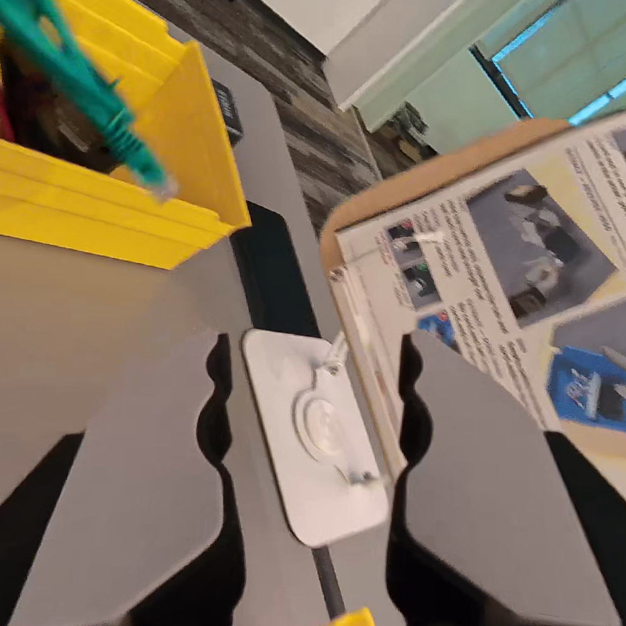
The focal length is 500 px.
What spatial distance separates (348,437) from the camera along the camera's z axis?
22.10 inches

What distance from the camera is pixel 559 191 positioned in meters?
0.406

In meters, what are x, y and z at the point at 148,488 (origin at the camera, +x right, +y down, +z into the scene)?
(-0.026, 0.029, 0.079)

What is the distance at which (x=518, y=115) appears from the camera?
15.720 ft

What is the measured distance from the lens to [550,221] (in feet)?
1.320

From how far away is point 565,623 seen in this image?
0.058m

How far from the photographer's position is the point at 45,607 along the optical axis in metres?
0.061

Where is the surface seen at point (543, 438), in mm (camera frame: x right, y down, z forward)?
(42, 24, 89)

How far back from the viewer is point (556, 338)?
37.3 centimetres

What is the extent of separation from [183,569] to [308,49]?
12.999 feet

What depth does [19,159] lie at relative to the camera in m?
0.309

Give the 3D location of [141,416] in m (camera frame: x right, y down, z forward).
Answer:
(-0.033, 0.021, 0.096)

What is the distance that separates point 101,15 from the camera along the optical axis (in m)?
0.463
